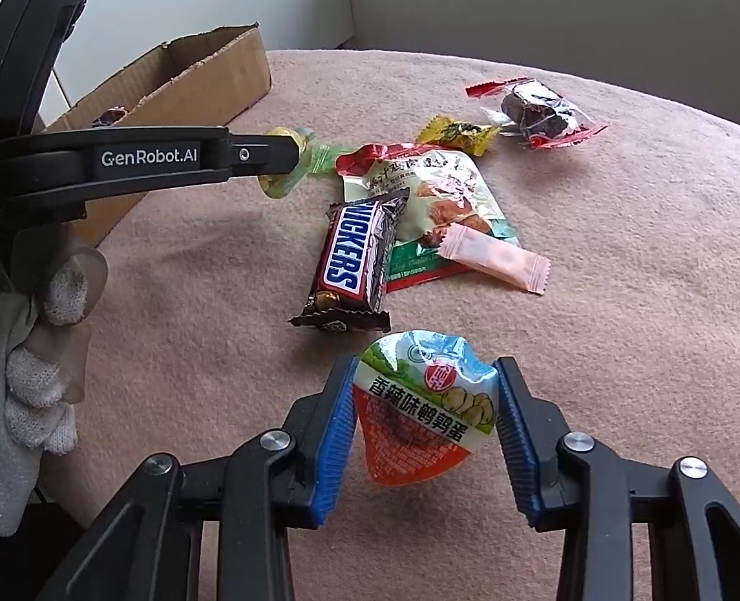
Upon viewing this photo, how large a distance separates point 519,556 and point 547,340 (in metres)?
0.08

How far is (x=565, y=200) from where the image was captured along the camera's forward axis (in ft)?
0.61

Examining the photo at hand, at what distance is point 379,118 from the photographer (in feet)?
0.85

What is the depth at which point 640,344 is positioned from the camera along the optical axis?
0.438 ft

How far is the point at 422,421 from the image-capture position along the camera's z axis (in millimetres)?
106

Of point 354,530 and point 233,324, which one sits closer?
point 354,530

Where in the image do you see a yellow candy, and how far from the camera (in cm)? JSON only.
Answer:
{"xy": [459, 133], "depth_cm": 21.9}

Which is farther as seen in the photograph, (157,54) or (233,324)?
(157,54)

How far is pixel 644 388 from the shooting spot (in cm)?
12.3

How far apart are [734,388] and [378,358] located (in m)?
0.15

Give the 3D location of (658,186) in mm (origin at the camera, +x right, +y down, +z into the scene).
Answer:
(168, -65, 182)

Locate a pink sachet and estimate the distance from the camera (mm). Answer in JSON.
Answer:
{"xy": [496, 256], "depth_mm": 165}

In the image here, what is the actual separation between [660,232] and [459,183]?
11.1 centimetres

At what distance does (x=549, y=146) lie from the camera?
0.19 metres

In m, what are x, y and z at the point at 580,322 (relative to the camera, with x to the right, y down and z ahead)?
(0.085, 0.010, 0.145)

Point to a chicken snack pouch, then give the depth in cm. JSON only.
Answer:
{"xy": [446, 197], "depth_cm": 18.6}

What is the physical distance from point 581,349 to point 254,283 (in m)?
0.15

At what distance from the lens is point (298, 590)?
0.11 m

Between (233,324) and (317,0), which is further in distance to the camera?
(317,0)

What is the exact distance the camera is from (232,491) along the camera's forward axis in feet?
0.22
